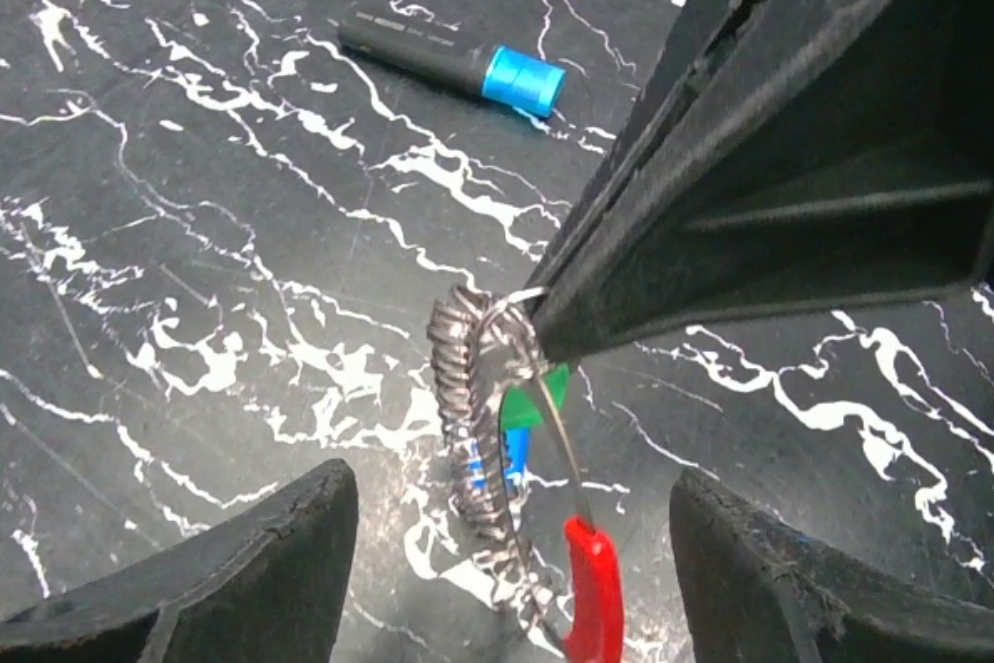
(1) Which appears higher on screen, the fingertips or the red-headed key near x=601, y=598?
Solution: The fingertips
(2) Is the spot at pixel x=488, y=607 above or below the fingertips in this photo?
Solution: Below
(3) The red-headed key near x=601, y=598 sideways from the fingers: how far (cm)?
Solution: Right by 2 cm
